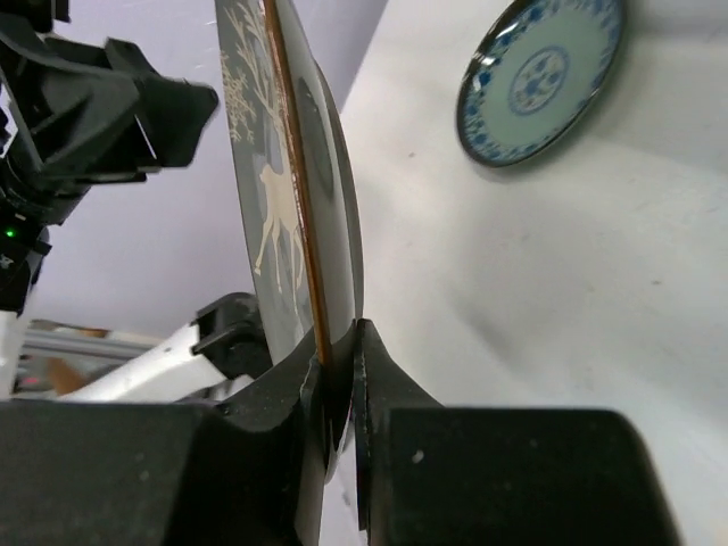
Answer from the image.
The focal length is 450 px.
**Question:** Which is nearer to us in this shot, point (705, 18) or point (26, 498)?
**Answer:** It looks like point (26, 498) is nearer.

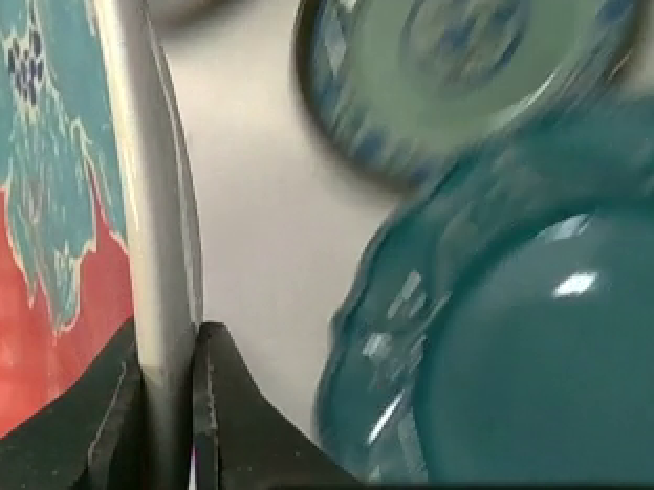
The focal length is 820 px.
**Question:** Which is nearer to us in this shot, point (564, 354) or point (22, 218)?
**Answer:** It looks like point (22, 218) is nearer.

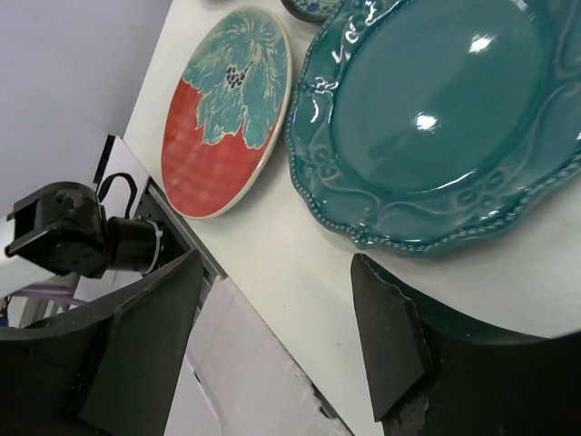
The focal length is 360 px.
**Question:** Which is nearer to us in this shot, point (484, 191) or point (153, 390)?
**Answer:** It looks like point (153, 390) is nearer.

